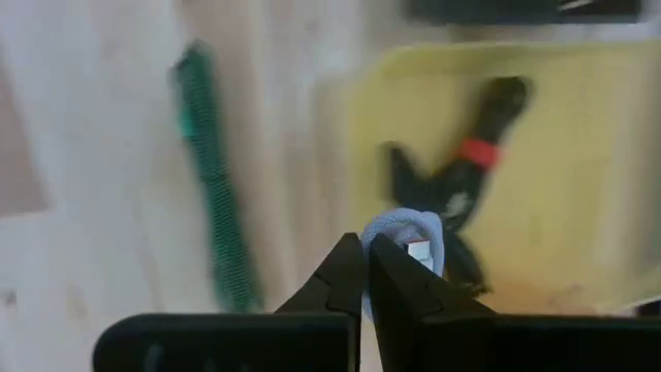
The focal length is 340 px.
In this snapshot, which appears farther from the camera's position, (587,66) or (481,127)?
(587,66)

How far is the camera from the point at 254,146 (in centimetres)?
21.1

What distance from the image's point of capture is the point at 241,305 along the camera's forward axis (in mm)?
218

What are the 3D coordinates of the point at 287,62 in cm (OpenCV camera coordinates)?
(-2.7, -7.7, 20.6)

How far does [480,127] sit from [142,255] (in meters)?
0.239

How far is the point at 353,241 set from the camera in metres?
0.098

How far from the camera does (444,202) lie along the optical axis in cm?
23.5

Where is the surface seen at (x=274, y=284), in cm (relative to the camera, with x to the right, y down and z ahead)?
(-4.0, 6.8, 23.5)

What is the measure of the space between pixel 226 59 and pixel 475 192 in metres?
0.186

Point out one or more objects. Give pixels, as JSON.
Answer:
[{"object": "little blue cord", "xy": [406, 240]}]

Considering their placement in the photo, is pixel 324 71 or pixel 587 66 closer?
pixel 324 71

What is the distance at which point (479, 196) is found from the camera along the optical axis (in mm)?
240

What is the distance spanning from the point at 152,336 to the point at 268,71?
19.0cm

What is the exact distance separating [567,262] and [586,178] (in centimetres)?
7.7

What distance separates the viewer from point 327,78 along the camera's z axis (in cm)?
21.4

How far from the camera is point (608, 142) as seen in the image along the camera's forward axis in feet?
0.946

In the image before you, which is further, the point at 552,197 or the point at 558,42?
the point at 552,197

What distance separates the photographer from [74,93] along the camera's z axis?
0.180 metres
